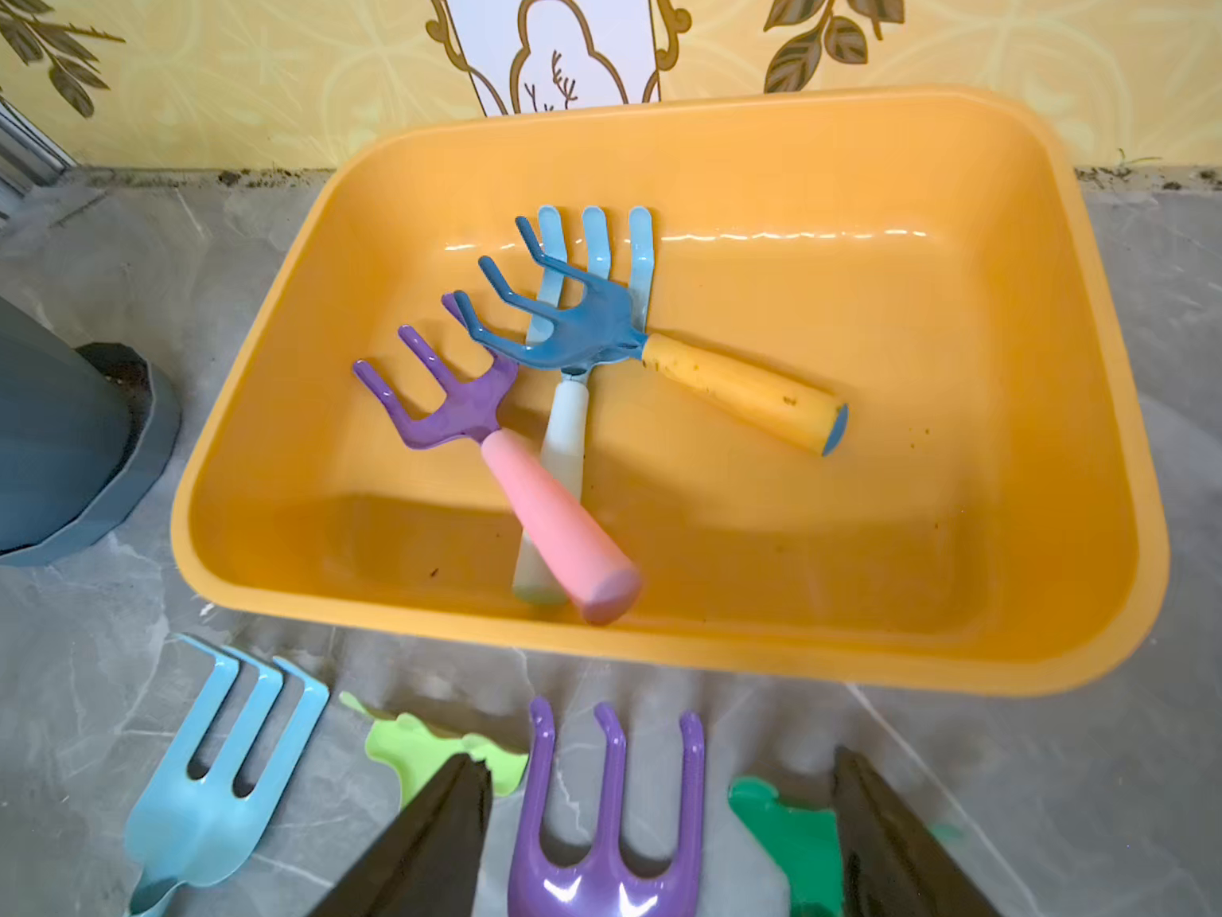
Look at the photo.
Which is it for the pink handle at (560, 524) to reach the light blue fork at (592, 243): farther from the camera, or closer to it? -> farther
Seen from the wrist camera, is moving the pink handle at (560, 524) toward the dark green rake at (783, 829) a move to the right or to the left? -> right
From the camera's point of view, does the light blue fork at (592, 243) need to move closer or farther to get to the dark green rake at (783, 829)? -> closer
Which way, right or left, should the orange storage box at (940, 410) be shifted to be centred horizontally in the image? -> left
